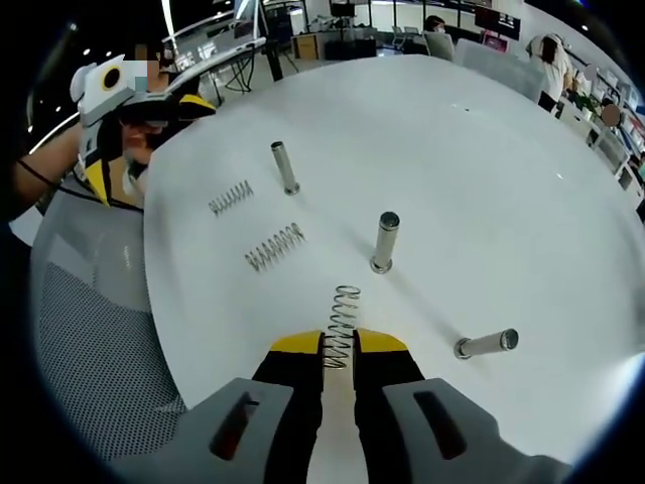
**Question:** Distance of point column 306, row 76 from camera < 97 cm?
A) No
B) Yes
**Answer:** B)

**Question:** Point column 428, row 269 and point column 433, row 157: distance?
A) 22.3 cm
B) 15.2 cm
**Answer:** B)

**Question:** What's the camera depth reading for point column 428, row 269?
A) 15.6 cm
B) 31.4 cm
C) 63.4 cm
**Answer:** A)

